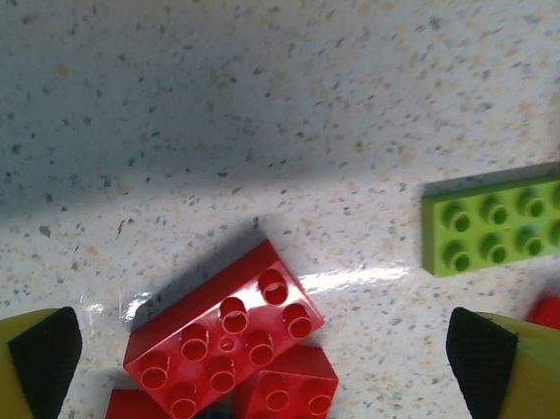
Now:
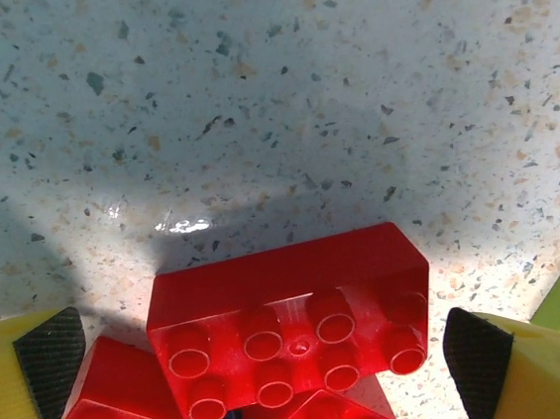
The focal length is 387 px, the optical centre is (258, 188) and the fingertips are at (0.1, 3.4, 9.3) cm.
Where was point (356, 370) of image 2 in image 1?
[268, 346]
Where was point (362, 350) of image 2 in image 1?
[268, 331]
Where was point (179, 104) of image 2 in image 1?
[97, 223]
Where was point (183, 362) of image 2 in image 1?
[155, 378]
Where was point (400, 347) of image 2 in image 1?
[291, 319]
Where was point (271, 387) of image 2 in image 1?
[217, 377]
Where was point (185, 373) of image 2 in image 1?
[156, 386]
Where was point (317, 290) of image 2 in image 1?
[223, 301]
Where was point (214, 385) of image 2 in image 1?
[183, 390]
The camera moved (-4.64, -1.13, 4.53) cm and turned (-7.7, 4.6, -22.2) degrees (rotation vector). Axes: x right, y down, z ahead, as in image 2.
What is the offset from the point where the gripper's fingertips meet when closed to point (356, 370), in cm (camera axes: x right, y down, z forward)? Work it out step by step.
In image 1: (268, 346)
Lens distortion: small
Corrected for the turn = (268, 346) rotated by (7.7, -4.6, 22.2) degrees = (189, 277)
Shift in x = 189 - 356 = -167 px
Pixels from centre = 189 - 258 = -69 px
Depth = (focal length * move right - pixels from centre * move ahead) / shift = (387 * (-4.64) - (-69) * 4.53) / (-167) = (-1795.68 - (-312.57)) / (-167) = -1483.11 / (-167) = 8.9 cm
Right of the camera = (x - centre x) * depth / focal length = (356 - 258) * 8.9 / 387 = 2.3 cm
Down from the camera = (y - centre y) * depth / focal length = (370 - 188) * 8.9 / 387 = 4.2 cm
From the fingertips = (right, down, depth) - fingertips = (2.3, 4.2, 8.9) - (0.1, 3.4, 9.3) = (2.2, 0.8, -0.4) cm
Is that point where the fingertips would close? maybe
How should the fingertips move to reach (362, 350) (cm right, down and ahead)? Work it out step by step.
In image 1: (268, 331)
Lens distortion: small
Corrected for the turn = (268, 331) rotated by (7.7, -4.6, 22.2) degrees = (195, 264)
Shift in x = 195 - 362 = -167 px
Pixels from centre = 195 - 258 = -63 px
Depth = (focal length * move right - pixels from centre * move ahead) / shift = (387 * (-4.64) - (-63) * 4.53) / (-167) = (-1795.68 - (-285.39)) / (-167) = -1510.29 / (-167) = 9.0 cm
Right of the camera = (x - centre x) * depth / focal length = (362 - 258) * 9.0 / 387 = 2.4 cm
Down from the camera = (y - centre y) * depth / focal length = (350 - 188) * 9.0 / 387 = 3.8 cm
From the fingertips = (right, down, depth) - fingertips = (2.4, 3.8, 9.0) - (0.1, 3.4, 9.3) = (2.3, 0.4, -0.3) cm
Is that point where the fingertips would close? maybe
